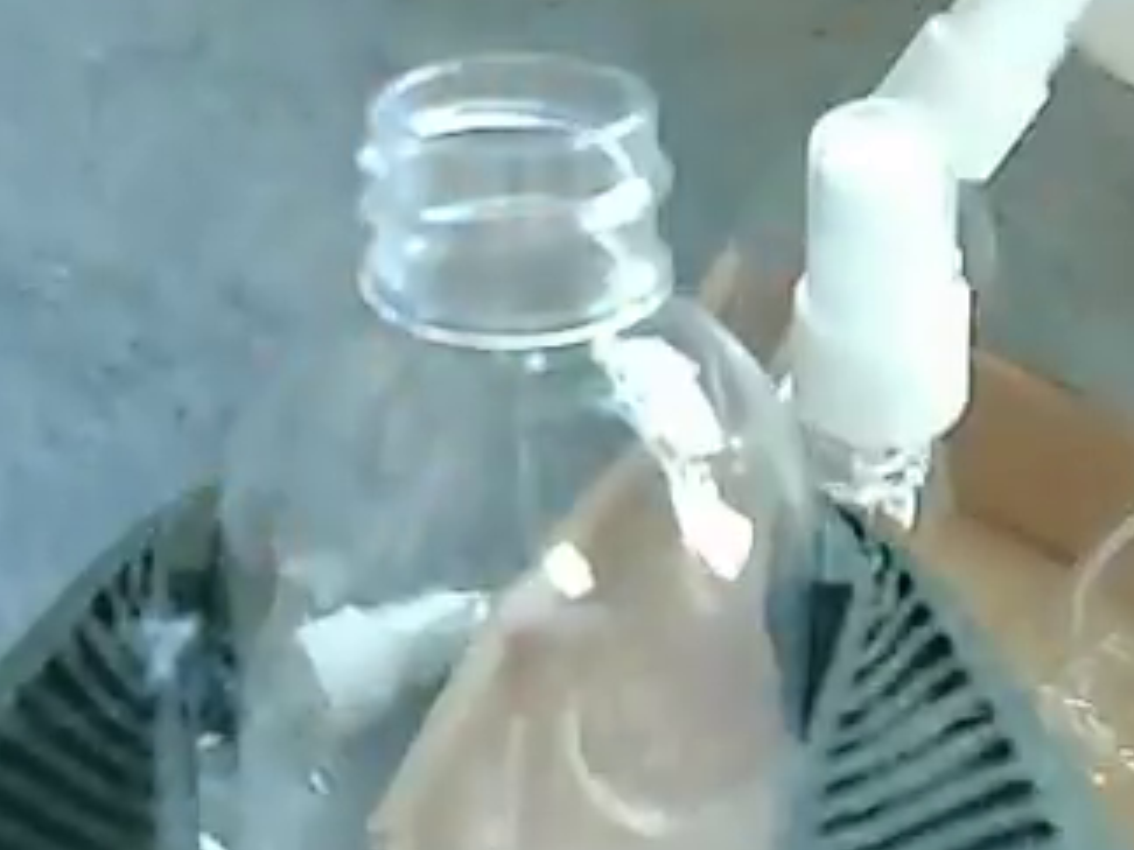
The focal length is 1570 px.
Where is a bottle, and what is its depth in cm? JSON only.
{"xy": [519, 505], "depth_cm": 10.6}
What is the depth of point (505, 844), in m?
0.11
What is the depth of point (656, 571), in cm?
10.7
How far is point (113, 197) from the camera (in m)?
0.35
